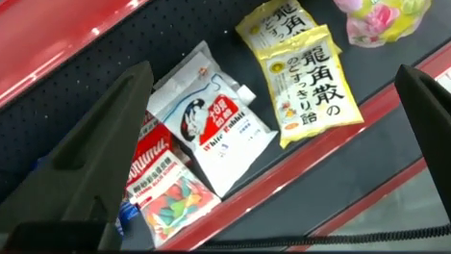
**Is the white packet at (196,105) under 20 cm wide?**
Yes.

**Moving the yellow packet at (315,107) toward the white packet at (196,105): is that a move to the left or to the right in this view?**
Left.

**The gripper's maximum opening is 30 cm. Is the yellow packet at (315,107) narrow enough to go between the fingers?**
Yes.

